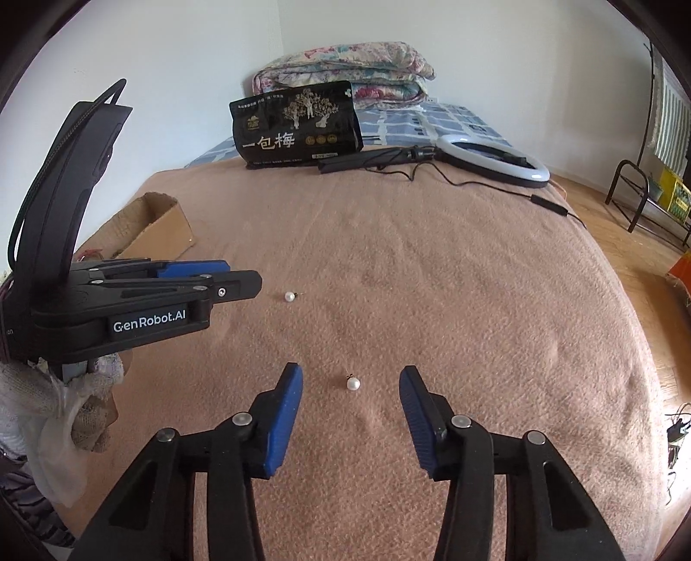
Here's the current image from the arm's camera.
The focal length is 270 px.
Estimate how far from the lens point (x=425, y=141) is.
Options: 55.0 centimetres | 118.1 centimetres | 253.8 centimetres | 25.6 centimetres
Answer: 55.0 centimetres
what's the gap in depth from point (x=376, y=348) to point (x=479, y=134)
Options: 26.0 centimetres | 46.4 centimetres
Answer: 46.4 centimetres
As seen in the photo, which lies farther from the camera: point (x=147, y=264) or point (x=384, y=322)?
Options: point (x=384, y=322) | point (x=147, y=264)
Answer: point (x=384, y=322)
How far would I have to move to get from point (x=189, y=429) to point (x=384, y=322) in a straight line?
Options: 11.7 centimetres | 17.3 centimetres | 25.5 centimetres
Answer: 17.3 centimetres
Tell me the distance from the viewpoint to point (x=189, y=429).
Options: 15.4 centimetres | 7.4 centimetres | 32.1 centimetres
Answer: 15.4 centimetres
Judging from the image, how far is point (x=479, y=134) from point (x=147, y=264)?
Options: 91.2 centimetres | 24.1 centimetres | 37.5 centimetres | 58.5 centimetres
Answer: 91.2 centimetres
